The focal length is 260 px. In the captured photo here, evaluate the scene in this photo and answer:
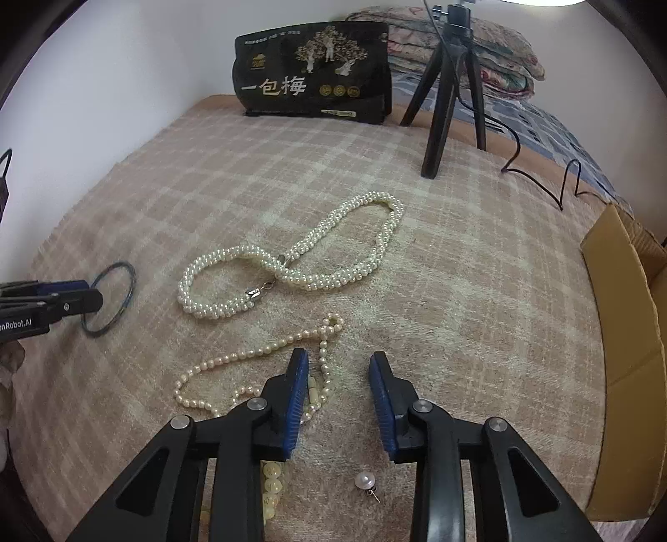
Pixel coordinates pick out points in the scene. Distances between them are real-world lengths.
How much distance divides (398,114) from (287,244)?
0.980 ft

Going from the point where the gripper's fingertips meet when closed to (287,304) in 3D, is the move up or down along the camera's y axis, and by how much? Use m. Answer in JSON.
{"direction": "up", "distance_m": 0.028}

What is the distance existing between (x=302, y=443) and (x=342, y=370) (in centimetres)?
4.1

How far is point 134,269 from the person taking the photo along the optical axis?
159 mm

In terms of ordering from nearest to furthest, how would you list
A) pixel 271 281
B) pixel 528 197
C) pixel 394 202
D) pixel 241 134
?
pixel 271 281
pixel 394 202
pixel 528 197
pixel 241 134

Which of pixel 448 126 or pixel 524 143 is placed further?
pixel 524 143

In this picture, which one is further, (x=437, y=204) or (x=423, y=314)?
(x=437, y=204)

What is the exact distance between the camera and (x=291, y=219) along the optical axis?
17.9 centimetres

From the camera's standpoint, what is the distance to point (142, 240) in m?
0.176

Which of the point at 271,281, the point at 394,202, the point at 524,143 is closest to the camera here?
the point at 271,281

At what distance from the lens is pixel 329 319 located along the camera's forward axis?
0.448 ft

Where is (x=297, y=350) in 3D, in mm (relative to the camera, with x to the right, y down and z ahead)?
(-18, 28, 115)

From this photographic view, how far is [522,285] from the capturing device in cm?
14.4

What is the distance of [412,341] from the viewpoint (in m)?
0.128

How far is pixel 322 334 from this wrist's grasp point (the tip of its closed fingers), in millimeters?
16

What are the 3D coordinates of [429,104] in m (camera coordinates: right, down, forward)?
(0.195, -0.388, 0.407)

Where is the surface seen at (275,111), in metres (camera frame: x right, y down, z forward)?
(-0.089, -0.264, 0.305)

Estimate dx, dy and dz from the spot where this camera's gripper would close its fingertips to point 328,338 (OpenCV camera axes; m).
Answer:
(-0.005, -0.011, 0.001)

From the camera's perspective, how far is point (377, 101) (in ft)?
0.848

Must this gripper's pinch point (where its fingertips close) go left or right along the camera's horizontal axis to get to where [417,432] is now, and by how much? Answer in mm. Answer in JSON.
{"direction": "right", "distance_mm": 25}

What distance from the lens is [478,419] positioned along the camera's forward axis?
0.335 ft

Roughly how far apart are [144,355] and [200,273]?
6.7cm

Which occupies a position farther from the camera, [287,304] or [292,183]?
[292,183]

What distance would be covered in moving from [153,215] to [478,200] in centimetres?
30.2

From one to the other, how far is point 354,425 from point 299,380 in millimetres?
37

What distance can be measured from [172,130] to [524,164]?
0.577 metres

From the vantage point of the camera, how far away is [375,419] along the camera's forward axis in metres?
0.107
